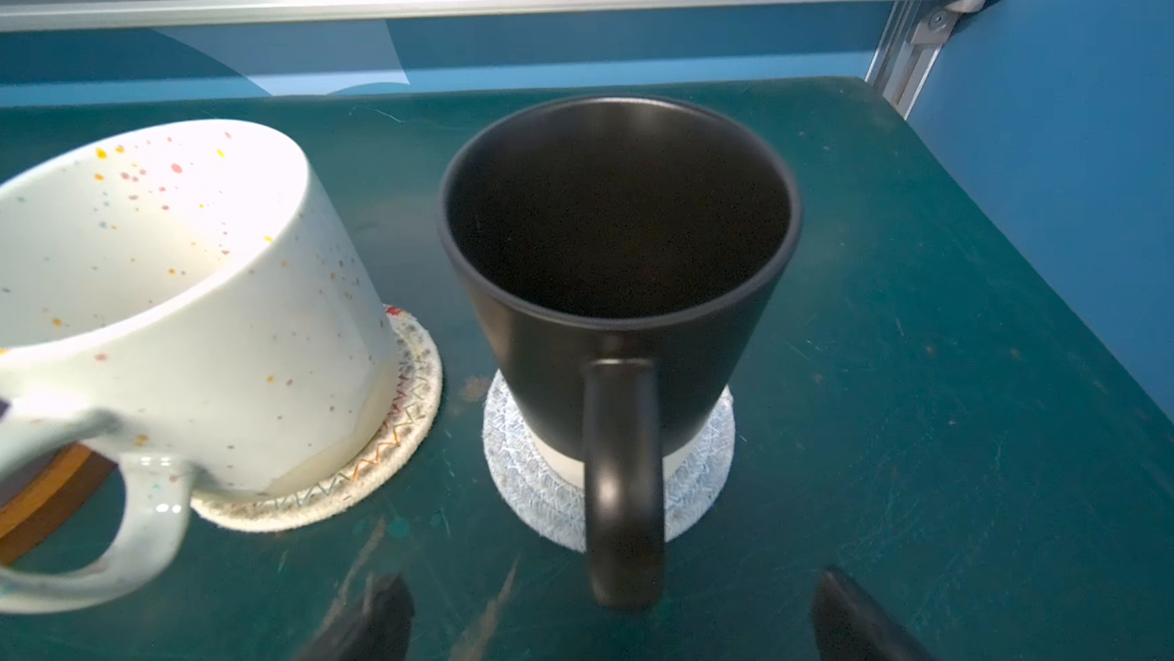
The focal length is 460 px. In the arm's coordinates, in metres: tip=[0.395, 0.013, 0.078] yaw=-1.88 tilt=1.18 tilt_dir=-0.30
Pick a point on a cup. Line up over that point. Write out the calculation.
Cup: pixel (163, 307)
Spot straight below the gripper: (594, 598)
Offset right in the image: about -0.097 m
Offset up in the image: about 0.048 m
Image right, in the arm's axes = (cos(yaw), sin(yaw)) = (cos(-1.88), sin(-1.88)) = (-0.304, -0.953)
Image up, in the arm's axes = (-sin(yaw), cos(yaw)) = (0.953, -0.304)
Move = offset right * image right + offset up * image up = -0.097 * (-0.304, -0.953) + 0.048 * (0.953, -0.304) = (0.075, 0.078) m
Goal = tip + move = (0.395, 0.013) + (0.075, 0.078) = (0.470, 0.091) m
Length of the move = sqrt(0.075^2 + 0.078^2) = 0.108 m
Lined up before the move (within 0.02 m)? 0.108 >= 0.02, so no
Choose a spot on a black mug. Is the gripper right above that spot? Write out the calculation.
Black mug: pixel (617, 336)
Spot straight below the gripper: (594, 598)
Offset right in the image: about 0.004 m
Offset up in the image: about 0.034 m
Image right, in the arm's axes = (cos(yaw), sin(yaw)) = (cos(-1.88), sin(-1.88)) = (-0.304, -0.953)
Image up, in the arm's axes = (-sin(yaw), cos(yaw)) = (0.953, -0.304)
Move = offset right * image right + offset up * image up = 0.004 * (-0.304, -0.953) + 0.034 * (0.953, -0.304) = (0.031, -0.014) m
Goal = tip + move = (0.395, 0.013) + (0.031, -0.014) = (0.426, -0.001) m
Length of the move = sqrt(0.031^2 + (-0.014)^2) = 0.034 m
Lined up (within 0.02 m)? 0.034 >= 0.02, so no
